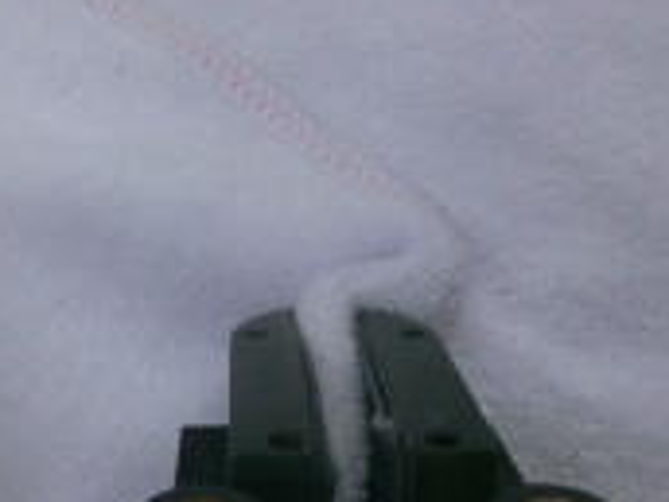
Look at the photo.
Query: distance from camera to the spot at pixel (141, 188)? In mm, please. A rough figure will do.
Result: 136
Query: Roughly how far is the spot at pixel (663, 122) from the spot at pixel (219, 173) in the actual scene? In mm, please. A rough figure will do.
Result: 66
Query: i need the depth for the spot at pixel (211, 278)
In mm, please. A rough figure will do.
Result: 128
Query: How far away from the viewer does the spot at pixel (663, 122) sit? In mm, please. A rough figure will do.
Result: 126
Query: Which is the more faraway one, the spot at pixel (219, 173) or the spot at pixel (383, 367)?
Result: spot at pixel (219, 173)
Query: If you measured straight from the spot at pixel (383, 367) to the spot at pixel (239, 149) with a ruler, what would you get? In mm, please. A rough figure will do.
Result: 62
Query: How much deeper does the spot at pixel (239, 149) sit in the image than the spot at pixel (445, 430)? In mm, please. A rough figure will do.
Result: 62
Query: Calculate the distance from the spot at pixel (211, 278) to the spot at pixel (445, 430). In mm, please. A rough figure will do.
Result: 57
